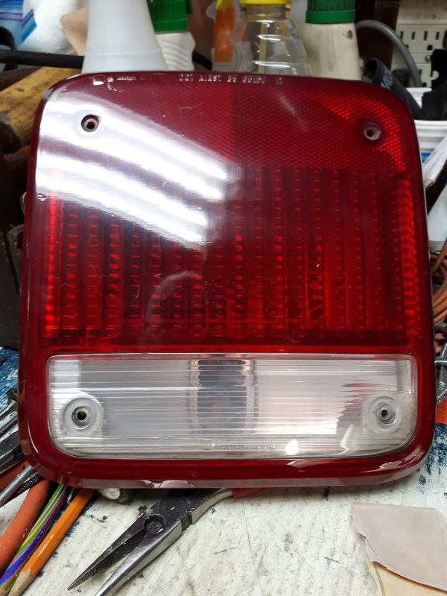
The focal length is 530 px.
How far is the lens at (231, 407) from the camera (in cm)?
30.1
